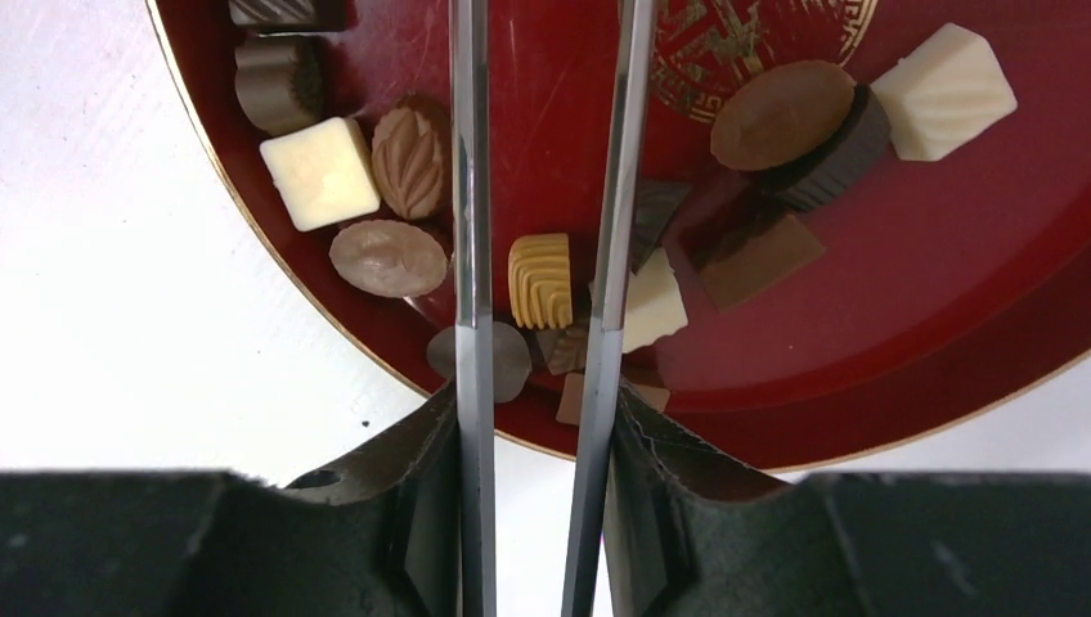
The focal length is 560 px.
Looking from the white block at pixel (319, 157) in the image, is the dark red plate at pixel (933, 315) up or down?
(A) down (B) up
A
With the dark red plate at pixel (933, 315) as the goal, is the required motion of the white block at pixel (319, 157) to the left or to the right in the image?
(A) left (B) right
B
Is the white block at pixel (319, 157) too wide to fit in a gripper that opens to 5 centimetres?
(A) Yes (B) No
B
